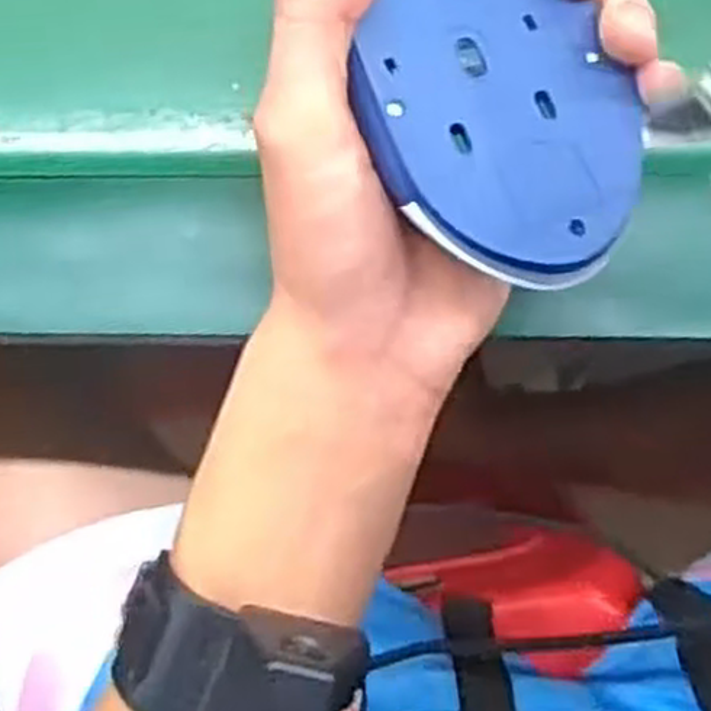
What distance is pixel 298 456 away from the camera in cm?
29.3

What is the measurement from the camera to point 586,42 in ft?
0.900

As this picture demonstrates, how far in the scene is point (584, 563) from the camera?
61.9 cm

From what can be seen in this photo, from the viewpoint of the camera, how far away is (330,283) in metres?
0.271

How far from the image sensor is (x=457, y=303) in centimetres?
29.7

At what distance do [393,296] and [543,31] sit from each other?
0.265ft

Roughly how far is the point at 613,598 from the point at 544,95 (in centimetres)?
39.6

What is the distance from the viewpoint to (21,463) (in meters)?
0.555

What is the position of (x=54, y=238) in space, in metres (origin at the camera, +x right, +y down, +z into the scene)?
(-0.098, -0.038, 0.328)

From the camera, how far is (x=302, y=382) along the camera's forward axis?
28.8 centimetres

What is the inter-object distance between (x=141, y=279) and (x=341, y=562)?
10.3 centimetres

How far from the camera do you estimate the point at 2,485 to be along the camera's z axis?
55.1 centimetres

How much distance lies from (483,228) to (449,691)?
297 mm

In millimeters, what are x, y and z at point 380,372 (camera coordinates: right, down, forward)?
(6, 3, 291)

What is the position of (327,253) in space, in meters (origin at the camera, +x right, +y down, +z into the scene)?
(-0.008, -0.027, 0.267)

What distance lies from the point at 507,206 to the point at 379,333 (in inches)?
1.94

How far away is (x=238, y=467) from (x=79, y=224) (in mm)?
96

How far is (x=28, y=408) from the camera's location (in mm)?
539
